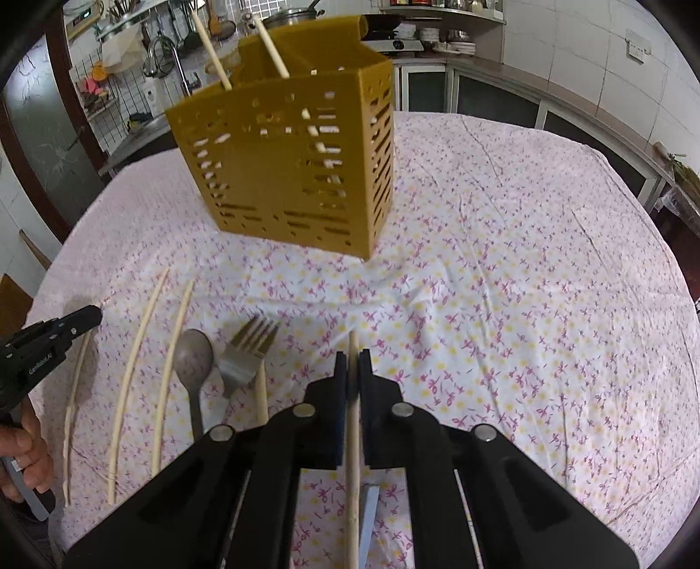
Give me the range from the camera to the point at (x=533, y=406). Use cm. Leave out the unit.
12.2
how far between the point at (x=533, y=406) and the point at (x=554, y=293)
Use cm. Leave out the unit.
8.9
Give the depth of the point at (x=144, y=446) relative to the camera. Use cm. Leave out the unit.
12.2
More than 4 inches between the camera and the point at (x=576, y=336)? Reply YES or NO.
YES
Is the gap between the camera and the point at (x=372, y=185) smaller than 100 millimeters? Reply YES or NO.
NO
